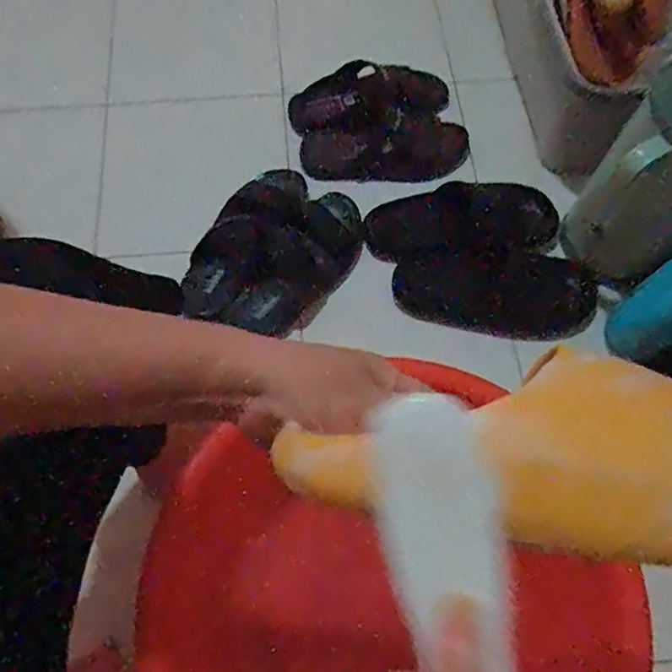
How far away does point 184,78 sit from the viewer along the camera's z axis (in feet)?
3.41

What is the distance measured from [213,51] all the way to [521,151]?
596 millimetres

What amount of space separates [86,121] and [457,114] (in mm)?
596

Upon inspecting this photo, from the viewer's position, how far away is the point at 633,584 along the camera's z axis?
0.21 metres

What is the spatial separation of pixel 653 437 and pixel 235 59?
1093 mm

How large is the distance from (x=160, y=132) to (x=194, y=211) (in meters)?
0.16

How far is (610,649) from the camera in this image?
0.673ft

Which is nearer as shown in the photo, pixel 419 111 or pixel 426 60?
pixel 419 111

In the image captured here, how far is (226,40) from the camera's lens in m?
1.09

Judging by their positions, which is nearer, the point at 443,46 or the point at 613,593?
the point at 613,593

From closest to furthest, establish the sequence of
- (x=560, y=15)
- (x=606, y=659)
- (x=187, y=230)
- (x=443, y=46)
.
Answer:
1. (x=606, y=659)
2. (x=560, y=15)
3. (x=187, y=230)
4. (x=443, y=46)

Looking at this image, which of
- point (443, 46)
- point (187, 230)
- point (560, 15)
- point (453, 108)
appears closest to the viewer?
point (560, 15)

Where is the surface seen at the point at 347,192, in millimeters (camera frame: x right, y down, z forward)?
(18, -231, 928)

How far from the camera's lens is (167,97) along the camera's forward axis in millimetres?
939

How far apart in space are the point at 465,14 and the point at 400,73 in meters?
0.37

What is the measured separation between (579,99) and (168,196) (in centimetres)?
70.2

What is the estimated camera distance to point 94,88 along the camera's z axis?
84.3 cm

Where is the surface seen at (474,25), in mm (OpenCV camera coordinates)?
(292, -655, 1215)

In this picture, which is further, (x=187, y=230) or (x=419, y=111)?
(x=187, y=230)

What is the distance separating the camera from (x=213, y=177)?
1048 mm

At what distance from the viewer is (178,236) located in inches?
42.40

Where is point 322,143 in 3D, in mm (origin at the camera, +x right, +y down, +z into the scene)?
(-23, -317, 950)

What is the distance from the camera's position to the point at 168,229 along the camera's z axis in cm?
107.4
